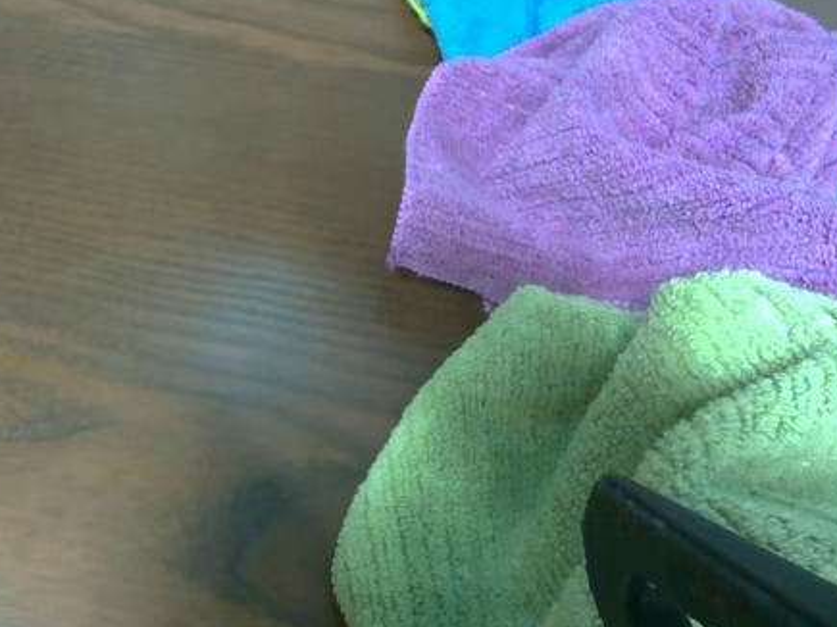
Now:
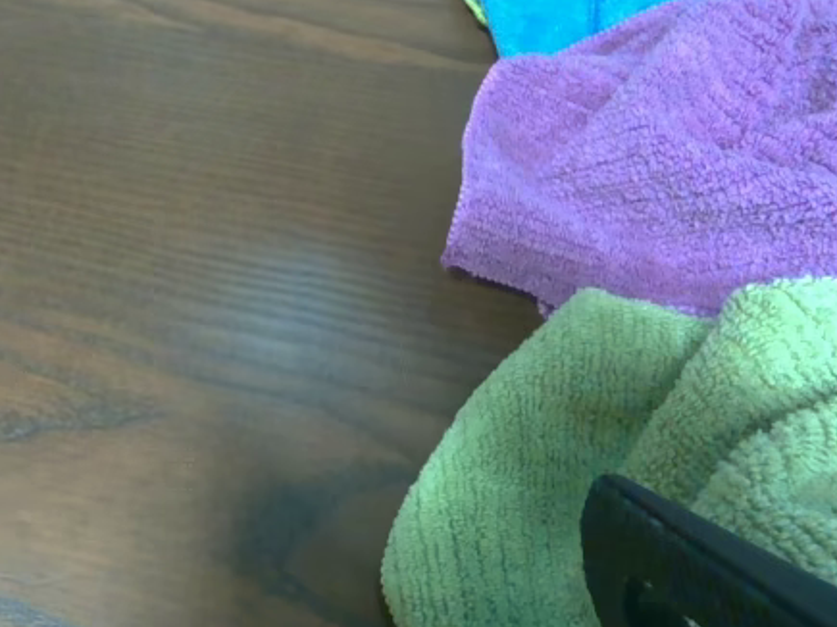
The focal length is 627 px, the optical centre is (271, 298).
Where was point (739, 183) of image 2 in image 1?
[666, 181]
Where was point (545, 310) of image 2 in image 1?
[489, 308]
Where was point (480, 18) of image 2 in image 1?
[424, 21]
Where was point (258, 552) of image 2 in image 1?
[210, 558]
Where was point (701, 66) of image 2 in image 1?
[630, 68]
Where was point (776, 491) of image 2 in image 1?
[697, 477]
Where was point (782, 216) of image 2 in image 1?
[705, 212]
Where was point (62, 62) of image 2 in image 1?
[6, 68]
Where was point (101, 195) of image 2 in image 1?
[47, 202]
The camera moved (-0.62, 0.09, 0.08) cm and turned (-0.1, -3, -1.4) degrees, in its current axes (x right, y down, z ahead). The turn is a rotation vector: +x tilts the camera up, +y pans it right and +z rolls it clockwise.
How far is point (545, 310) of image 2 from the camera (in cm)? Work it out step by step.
In image 1: (489, 308)
Lens distortion: small
Without the rotation = (489, 308) rotated by (0.1, 3, 1.4) degrees = (526, 313)
Parallax in x = 526 - 545 = -19 px
Pixels from centre = 526 - 271 = 255 px
Depth = (focal length * move right - pixels from centre * move ahead) / parallax = (627 * (-0.62) - 255 * 0.08) / (-19) = (-388.74 - 20.4) / (-19) = -409.14 / (-19) = 21.5 cm
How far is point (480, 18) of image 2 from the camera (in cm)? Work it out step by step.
In image 1: (424, 21)
Lens distortion: small
Without the rotation = (424, 21) rotated by (0.1, 3, 1.4) degrees = (466, 20)
Parallax in x = 466 - 480 = -14 px
Pixels from centre = 466 - 271 = 195 px
Depth = (focal length * move right - pixels from centre * move ahead) / parallax = (627 * (-0.62) - 195 * 0.08) / (-14) = (-388.74 - 15.6) / (-14) = -404.34 / (-14) = 28.9 cm
